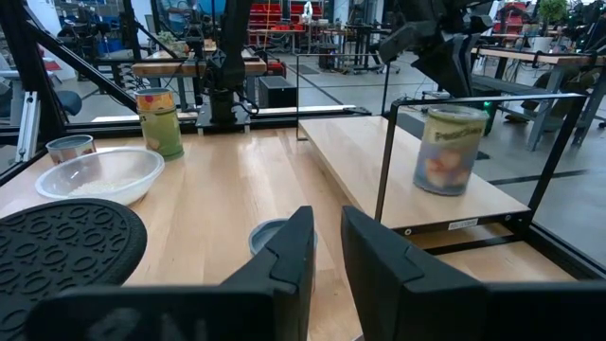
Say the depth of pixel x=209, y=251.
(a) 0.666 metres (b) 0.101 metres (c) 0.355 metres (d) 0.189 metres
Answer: (c) 0.355 metres
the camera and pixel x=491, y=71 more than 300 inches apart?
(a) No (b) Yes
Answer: (a) No
